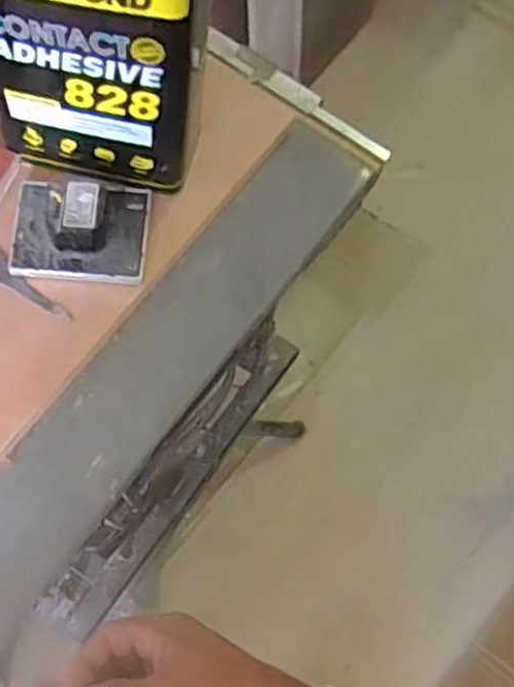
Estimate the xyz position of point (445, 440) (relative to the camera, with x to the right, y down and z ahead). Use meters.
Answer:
(0.386, 0.216, 1.571)

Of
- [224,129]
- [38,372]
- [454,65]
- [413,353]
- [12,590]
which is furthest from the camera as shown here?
[454,65]

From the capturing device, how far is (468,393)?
5.306ft

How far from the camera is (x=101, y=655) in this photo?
0.42m

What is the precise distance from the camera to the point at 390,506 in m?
1.50

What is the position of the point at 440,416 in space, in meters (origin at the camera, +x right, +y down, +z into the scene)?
(0.378, 0.169, 1.593)

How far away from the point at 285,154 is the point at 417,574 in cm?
102.2

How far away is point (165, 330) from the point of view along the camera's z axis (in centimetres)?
62.9

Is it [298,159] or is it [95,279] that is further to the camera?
[298,159]

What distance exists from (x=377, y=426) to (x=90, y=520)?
107.1 cm

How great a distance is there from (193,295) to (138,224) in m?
0.08

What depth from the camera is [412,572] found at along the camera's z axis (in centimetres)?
145.7

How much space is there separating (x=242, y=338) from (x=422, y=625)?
101.0 cm

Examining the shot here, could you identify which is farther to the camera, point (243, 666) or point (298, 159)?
point (298, 159)

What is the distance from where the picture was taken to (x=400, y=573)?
1452mm

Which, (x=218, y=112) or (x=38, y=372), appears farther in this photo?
(x=218, y=112)

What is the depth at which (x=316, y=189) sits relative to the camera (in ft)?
2.35

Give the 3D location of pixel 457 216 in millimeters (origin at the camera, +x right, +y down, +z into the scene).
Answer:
(427, -259, 1768)

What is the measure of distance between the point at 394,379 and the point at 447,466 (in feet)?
0.70

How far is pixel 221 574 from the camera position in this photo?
4.630ft

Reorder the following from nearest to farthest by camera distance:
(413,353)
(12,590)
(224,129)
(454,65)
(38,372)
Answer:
1. (12,590)
2. (38,372)
3. (224,129)
4. (413,353)
5. (454,65)

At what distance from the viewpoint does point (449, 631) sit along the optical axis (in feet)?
4.62

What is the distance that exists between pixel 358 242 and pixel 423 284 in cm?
16.9
